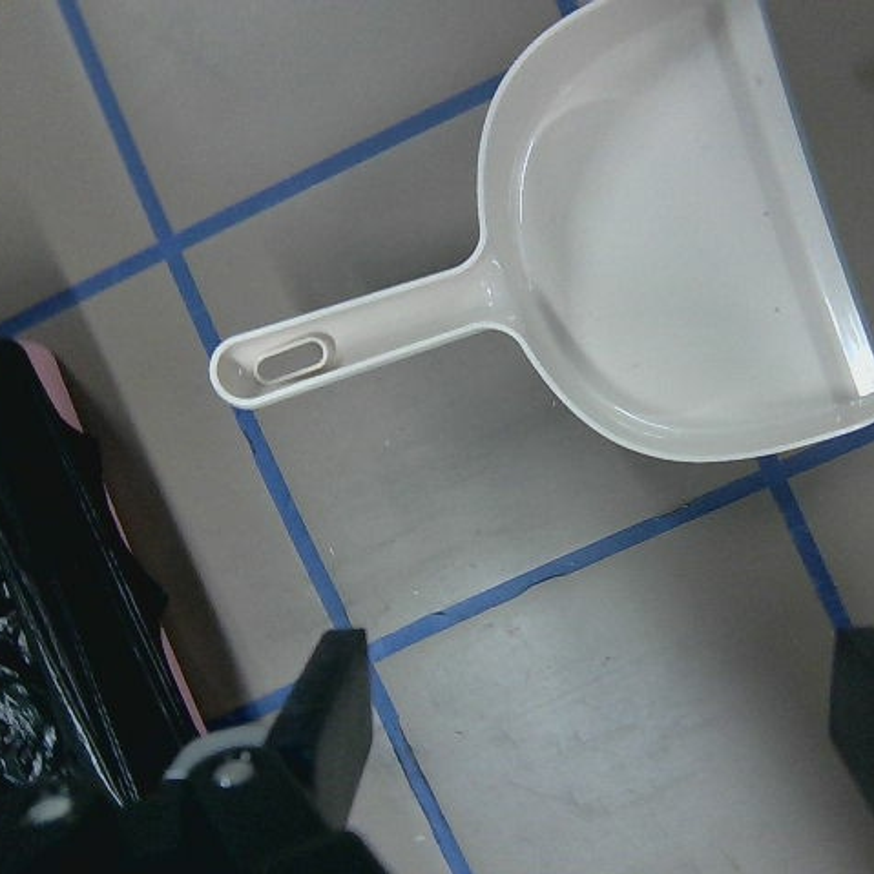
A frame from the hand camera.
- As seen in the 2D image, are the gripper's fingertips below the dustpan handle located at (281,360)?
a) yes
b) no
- a) yes
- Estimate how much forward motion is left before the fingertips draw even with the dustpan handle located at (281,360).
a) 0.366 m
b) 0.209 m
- b) 0.209 m
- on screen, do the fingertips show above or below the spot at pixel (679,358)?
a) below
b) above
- a) below
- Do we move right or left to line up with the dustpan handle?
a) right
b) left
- b) left
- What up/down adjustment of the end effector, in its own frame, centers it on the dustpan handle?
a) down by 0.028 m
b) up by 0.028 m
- b) up by 0.028 m
